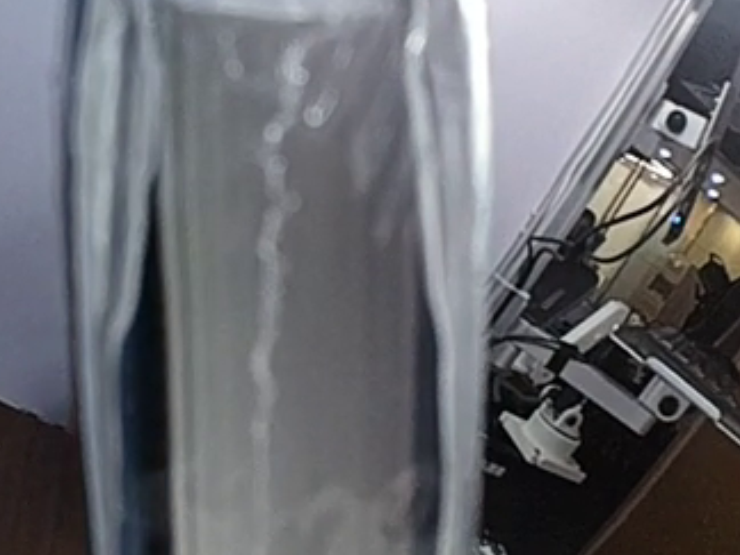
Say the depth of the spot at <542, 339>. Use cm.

83.8 centimeters

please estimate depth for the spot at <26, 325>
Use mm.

717 millimeters

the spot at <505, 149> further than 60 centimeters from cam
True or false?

true

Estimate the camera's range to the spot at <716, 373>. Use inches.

28.8 inches

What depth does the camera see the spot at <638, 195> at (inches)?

31.3 inches

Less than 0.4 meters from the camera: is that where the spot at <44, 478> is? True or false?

false

